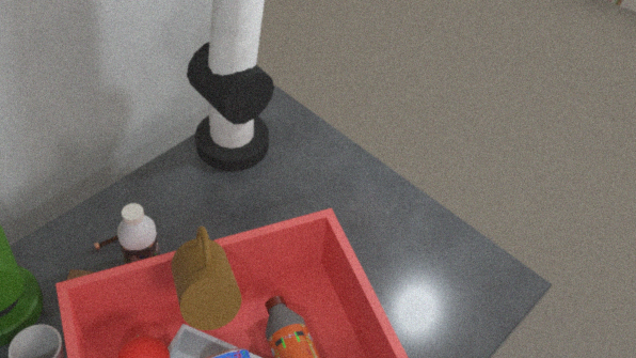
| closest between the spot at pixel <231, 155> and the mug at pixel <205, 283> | mug at pixel <205, 283> |
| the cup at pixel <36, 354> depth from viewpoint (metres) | 0.949 |
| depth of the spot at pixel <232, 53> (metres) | 1.061 |
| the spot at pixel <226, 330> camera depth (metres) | 1.013 |
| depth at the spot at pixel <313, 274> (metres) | 1.088 |
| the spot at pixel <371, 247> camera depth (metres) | 1.133 |
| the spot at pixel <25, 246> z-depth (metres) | 1.089 |
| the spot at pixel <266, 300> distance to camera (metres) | 1.050 |
